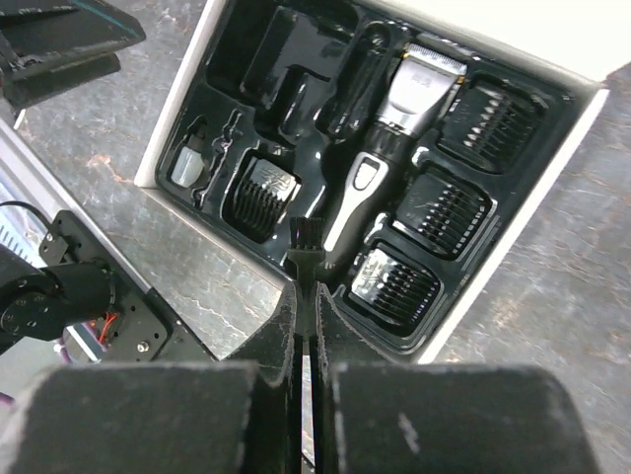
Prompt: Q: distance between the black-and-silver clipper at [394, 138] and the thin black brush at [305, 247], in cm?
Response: The distance of the black-and-silver clipper at [394, 138] from the thin black brush at [305, 247] is about 15.2 cm.

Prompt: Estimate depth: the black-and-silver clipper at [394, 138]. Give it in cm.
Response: From the lens, the black-and-silver clipper at [394, 138] is about 26.0 cm away.

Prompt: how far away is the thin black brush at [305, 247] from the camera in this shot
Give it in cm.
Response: In this image, the depth of the thin black brush at [305, 247] is roughly 13.8 cm.

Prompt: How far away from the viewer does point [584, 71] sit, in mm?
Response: The z-distance from the camera to point [584, 71] is 209 mm.

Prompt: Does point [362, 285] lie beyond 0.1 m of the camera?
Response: Yes

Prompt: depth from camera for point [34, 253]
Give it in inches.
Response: The z-distance from the camera to point [34, 253] is 18.2 in.

